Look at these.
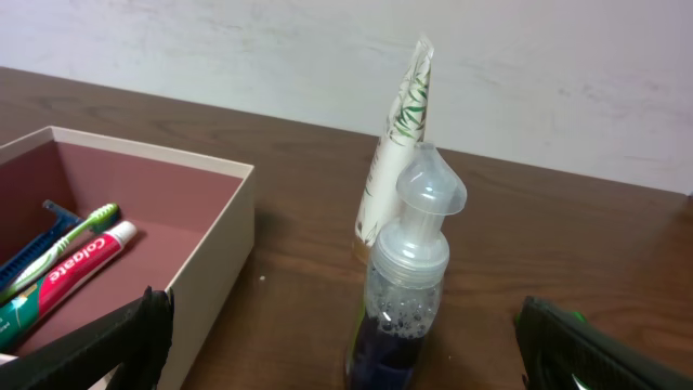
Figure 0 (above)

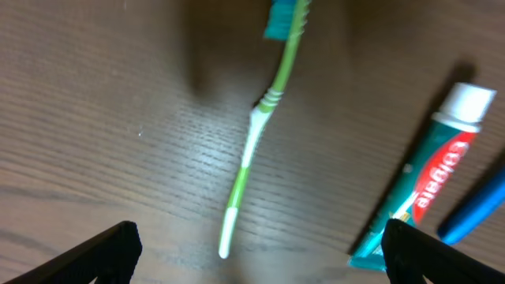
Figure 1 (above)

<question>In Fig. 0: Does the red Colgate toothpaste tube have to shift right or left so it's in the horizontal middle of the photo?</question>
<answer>right</answer>
